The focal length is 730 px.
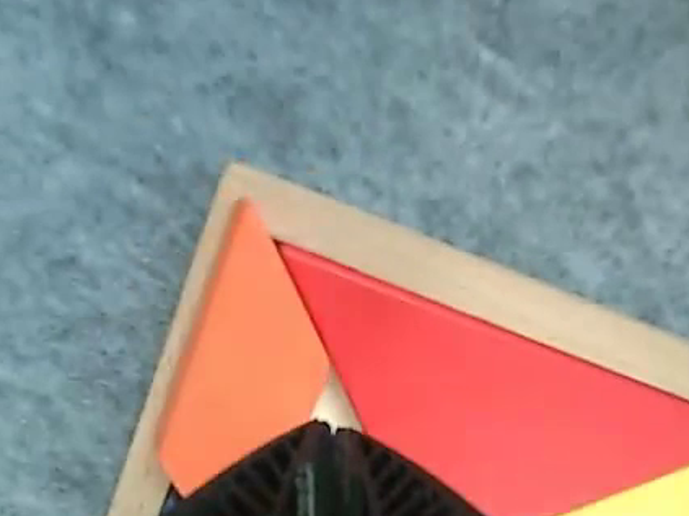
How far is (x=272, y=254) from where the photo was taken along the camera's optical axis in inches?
5.24

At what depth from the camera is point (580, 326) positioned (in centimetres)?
13.0

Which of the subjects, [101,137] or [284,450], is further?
[101,137]

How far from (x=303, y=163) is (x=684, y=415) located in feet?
0.28

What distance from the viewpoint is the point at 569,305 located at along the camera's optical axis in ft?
0.43

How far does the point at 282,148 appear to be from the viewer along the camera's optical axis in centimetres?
13.8

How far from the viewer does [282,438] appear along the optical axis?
0.373 ft

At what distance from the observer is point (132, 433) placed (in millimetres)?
150

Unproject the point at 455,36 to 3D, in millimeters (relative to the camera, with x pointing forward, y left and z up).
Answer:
(133, -20, 39)

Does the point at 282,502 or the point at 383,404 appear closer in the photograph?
the point at 282,502

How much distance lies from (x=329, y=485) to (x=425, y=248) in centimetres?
4.4

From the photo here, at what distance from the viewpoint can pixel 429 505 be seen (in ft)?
0.33

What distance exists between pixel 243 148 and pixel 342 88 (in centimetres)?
2.1

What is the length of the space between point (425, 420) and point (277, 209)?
0.157 ft

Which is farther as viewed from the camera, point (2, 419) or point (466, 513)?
point (2, 419)

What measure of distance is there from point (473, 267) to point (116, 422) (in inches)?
3.09

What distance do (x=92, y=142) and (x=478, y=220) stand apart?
0.239 ft

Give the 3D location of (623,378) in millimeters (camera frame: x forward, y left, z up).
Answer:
(132, -51, -22)

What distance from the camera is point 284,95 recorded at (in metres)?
0.14

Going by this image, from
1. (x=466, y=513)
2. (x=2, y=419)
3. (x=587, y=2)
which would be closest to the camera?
(x=466, y=513)

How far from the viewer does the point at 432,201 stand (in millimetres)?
138

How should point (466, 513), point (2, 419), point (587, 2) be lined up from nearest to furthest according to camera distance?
point (466, 513) < point (587, 2) < point (2, 419)

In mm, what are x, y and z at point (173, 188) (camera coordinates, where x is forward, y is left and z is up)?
(140, 32, 13)
